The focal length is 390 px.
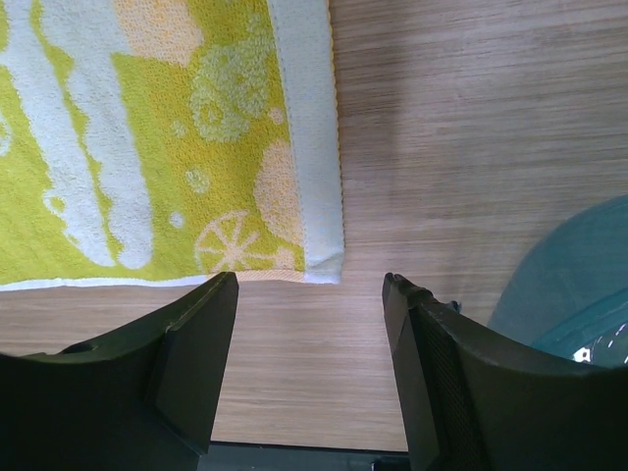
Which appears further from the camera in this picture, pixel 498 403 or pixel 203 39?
pixel 203 39

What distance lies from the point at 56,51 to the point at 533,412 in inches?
7.52

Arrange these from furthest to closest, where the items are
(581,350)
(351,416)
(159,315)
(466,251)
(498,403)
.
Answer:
(351,416) > (581,350) > (466,251) > (159,315) > (498,403)

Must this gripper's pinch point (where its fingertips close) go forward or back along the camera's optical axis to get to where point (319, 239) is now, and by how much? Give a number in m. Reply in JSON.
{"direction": "forward", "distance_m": 0.039}

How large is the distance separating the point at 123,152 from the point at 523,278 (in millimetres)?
200

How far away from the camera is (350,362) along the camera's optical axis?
0.245 meters

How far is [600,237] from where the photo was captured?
6.70 inches

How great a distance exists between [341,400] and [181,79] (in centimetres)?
22.7

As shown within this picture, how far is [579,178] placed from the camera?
157 mm

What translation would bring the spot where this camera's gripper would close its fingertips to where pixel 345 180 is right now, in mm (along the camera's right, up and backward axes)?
(16, 42, -21)

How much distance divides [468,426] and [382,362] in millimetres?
177

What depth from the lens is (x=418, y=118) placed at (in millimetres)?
150

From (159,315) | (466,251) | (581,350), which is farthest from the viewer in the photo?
(581,350)

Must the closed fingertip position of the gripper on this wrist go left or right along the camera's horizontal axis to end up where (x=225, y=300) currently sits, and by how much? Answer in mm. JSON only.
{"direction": "left", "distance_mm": 28}

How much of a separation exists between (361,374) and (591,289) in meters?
0.139

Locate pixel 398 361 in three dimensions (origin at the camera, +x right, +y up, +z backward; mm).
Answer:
(28, -43, -129)

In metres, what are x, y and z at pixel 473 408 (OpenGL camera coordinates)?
(0.028, -0.031, -0.068)

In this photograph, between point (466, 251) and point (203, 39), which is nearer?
point (203, 39)

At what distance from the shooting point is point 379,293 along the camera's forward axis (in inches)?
8.16

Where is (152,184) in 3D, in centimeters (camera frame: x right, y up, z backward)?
(-7.7, 2.4, -18.2)

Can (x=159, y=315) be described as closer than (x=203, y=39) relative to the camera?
Yes

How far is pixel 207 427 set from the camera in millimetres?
113

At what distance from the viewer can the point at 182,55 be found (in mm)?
146

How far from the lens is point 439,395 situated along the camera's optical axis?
0.087 meters

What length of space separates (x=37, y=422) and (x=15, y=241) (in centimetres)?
21.5

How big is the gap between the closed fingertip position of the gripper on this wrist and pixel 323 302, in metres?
0.070

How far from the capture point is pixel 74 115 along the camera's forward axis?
16.6cm
